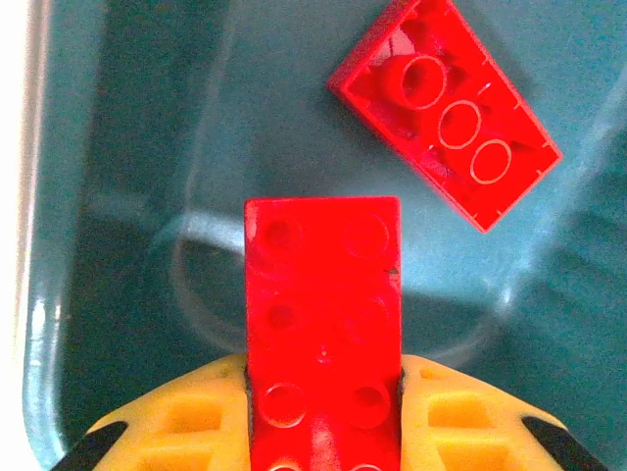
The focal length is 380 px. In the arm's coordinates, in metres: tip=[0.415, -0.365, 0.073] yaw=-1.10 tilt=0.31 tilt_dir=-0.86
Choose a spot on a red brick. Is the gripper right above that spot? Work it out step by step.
Red brick: at (323, 314)
Spot straight below the gripper: (324, 376)
Gap right in the picture ~ -0.002 m
Gap up in the picture ~ 0.022 m
Picture right, in the arm's axes = (cos(yaw), sin(yaw)) = (cos(-1.10), sin(-1.10)) = (0.454, -0.891)
Picture up, in the arm's axes = (-sin(yaw), cos(yaw)) = (0.891, 0.454)
Move = gap right * picture right + gap up * picture up = -0.002 * (0.454, -0.891) + 0.022 * (0.891, 0.454) = (0.019, 0.012) m
Target = tip + move = (0.415, -0.365) + (0.019, 0.012) = (0.434, -0.353) m
Distance to move = sqrt(0.019**2 + 0.012**2) = 0.022 m
Lined up (within 0.02 m)? 0.022 >= 0.02, so no
